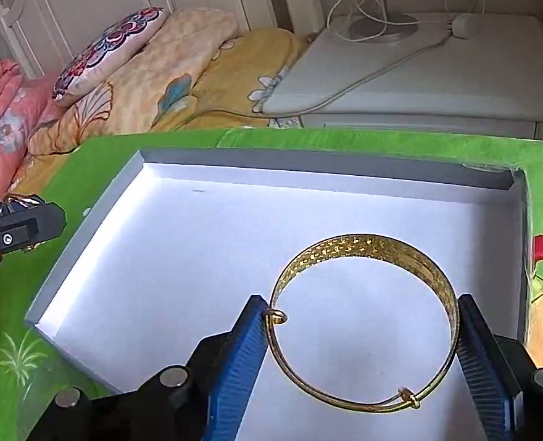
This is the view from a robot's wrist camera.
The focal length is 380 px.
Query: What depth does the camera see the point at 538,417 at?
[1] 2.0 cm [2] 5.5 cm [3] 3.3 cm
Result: 2
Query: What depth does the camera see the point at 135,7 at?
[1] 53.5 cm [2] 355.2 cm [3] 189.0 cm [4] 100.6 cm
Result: 4
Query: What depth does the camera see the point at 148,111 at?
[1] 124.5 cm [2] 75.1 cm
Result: 2
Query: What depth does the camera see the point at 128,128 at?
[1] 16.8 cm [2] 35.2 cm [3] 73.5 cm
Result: 3
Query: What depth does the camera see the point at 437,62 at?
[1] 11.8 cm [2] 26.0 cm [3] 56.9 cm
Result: 3
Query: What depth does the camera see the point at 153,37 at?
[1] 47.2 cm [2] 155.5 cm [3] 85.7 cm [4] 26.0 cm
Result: 3
